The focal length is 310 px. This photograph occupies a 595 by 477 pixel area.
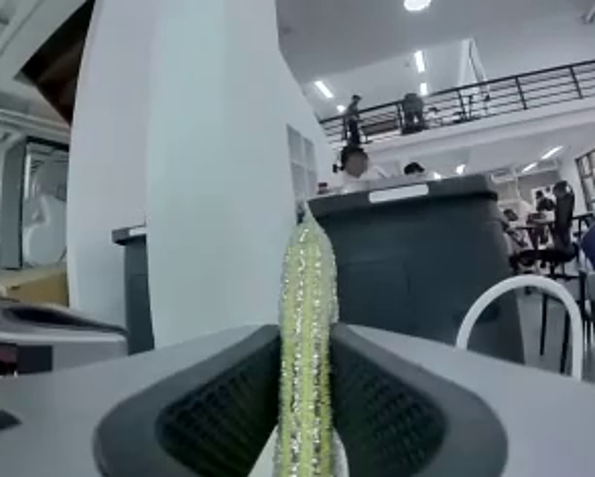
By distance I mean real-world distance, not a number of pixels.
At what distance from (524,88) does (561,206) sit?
317.3cm

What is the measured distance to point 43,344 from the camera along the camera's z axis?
0.189m

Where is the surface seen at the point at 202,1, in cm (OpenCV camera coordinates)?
(-20.0, -47.1, 49.1)

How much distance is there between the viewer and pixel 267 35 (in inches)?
24.69

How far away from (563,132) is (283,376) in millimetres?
6275

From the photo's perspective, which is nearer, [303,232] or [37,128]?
[303,232]

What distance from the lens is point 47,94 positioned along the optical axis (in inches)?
78.03

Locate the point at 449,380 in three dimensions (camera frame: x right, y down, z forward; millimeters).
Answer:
(36, 36, 70)

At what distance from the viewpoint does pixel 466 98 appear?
475.0 centimetres

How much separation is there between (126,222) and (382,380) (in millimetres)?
1357

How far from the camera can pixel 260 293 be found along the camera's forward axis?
0.547 meters

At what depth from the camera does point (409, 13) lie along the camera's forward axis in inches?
165.27

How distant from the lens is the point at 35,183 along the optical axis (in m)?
1.555

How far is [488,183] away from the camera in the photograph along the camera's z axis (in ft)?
1.947

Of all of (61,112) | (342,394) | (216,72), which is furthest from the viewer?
(61,112)

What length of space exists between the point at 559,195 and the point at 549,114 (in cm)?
273.7

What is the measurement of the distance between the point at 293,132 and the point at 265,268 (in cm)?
203.6

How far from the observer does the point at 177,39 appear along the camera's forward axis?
0.513 metres

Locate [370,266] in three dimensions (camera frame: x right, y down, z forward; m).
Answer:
(0.165, 0.067, 0.696)

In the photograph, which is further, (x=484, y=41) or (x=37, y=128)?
(x=484, y=41)

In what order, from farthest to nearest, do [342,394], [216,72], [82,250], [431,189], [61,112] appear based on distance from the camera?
[61,112] → [82,250] → [431,189] → [216,72] → [342,394]

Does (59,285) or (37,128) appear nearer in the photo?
(59,285)

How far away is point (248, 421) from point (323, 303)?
0.046 meters
